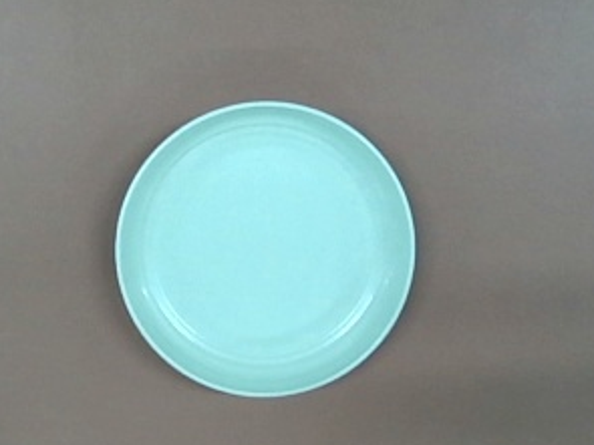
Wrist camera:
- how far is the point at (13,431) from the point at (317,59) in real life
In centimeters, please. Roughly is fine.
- 34 cm
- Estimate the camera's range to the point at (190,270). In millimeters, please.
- 533 mm
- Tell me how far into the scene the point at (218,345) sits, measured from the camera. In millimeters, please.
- 538 mm
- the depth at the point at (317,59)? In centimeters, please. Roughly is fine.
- 53 cm
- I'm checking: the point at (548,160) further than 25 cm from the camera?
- Yes
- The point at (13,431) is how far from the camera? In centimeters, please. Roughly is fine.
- 54 cm
